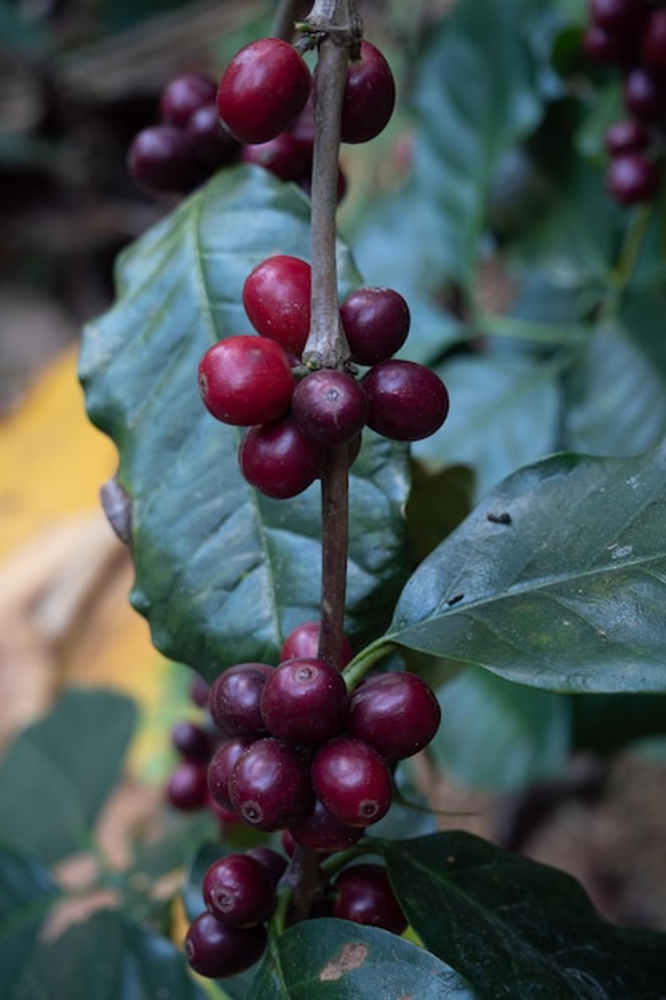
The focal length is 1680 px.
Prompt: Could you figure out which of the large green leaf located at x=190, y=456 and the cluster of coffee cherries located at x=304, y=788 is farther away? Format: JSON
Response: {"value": "large green leaf"}

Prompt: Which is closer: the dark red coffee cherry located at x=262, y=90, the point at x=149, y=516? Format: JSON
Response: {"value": "dark red coffee cherry located at x=262, y=90"}

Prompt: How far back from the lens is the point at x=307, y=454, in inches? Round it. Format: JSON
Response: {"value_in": 9}

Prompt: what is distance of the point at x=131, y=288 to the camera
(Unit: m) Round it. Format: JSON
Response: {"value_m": 0.31}

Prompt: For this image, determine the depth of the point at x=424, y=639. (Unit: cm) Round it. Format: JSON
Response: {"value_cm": 26}

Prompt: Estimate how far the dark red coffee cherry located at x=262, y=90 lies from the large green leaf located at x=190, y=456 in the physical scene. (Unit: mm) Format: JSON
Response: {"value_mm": 70}

